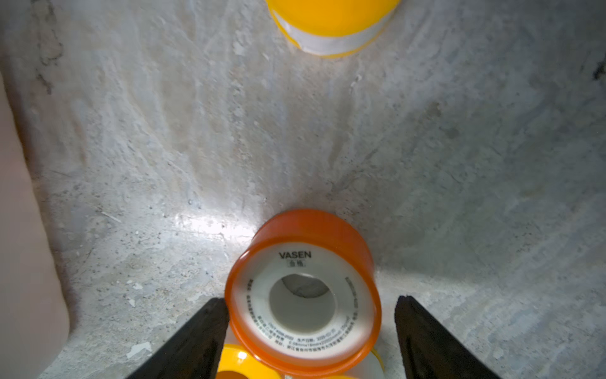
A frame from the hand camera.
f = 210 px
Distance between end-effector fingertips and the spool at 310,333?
13 millimeters

